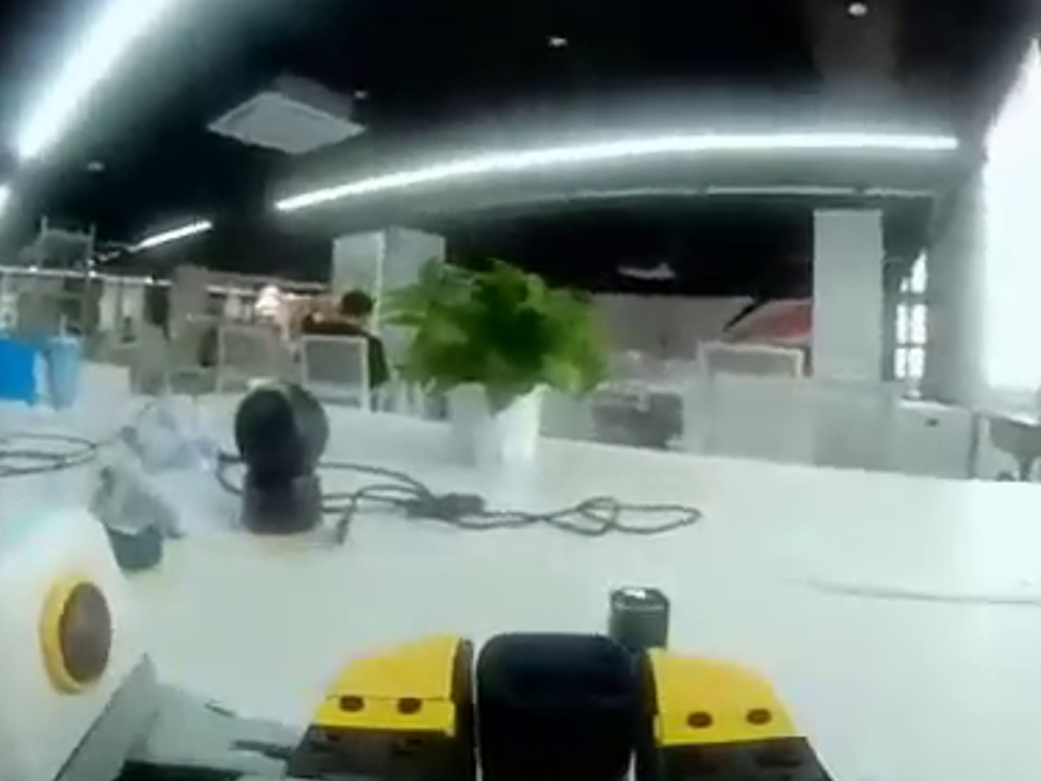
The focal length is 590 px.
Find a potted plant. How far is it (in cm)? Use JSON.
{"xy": [499, 336], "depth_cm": 84.4}
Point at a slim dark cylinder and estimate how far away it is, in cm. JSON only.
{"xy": [555, 693], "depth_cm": 9.0}
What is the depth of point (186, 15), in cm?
219.9
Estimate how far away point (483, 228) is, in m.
5.12
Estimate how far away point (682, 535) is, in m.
0.59
